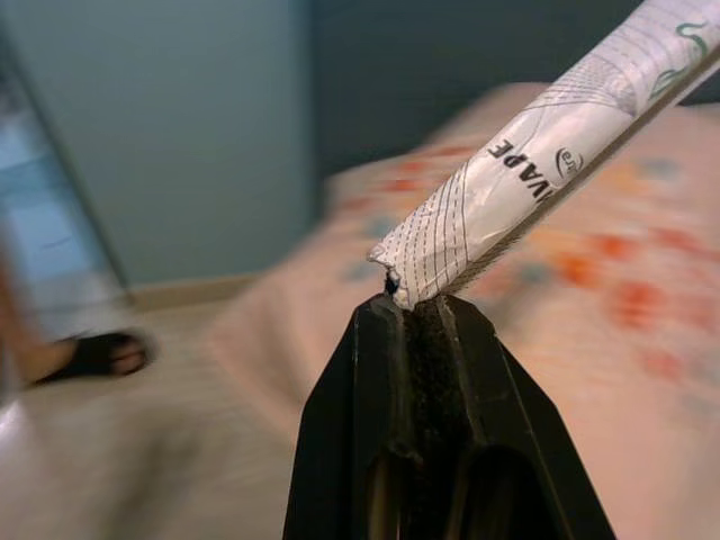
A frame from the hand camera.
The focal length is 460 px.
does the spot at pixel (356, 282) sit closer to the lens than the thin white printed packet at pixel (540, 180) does No.
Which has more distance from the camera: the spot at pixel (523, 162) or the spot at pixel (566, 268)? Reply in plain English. Of the spot at pixel (566, 268) and the spot at pixel (523, 162), the one farther from the camera is the spot at pixel (566, 268).
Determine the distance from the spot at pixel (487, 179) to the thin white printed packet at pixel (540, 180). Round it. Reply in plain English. Going straight from the spot at pixel (487, 179) to the thin white printed packet at pixel (540, 180) covers 1 centimetre.
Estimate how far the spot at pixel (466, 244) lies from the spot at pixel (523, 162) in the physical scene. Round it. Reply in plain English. The spot at pixel (523, 162) and the spot at pixel (466, 244) are 2 centimetres apart.
